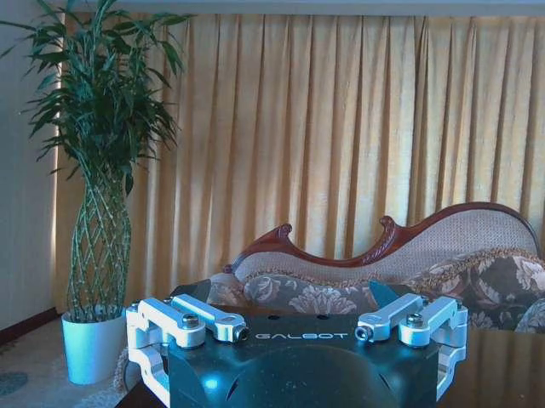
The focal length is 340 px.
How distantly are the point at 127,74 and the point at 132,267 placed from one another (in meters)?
1.380

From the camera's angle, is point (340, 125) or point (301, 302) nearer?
point (301, 302)

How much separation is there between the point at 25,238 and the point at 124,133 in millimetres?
1237

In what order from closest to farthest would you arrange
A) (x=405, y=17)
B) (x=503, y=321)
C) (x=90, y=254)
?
(x=503, y=321), (x=90, y=254), (x=405, y=17)

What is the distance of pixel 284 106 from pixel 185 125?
0.752 m

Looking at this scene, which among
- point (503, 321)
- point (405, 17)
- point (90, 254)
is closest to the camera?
point (503, 321)

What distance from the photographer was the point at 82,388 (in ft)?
5.713

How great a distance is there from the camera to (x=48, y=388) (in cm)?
172.9

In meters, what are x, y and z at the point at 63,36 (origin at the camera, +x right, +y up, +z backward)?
(-1.108, 0.906, -1.752)

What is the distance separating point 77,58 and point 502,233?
93.50 inches

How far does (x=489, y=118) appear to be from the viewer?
2333 millimetres

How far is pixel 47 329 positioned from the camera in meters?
2.400

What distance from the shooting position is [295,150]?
2427 millimetres

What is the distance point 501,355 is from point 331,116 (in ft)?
6.681

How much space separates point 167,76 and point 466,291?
2369mm

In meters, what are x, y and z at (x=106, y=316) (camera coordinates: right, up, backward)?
(-0.934, -0.610, -1.864)

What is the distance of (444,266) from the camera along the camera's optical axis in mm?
1624

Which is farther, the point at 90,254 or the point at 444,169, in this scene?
the point at 444,169

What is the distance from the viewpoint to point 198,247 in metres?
2.523

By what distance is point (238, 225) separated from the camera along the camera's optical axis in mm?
2490

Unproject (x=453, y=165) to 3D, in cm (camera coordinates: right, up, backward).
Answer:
(127.3, 30.3, -236.6)

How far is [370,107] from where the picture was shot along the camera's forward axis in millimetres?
2368

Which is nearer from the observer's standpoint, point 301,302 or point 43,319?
point 301,302
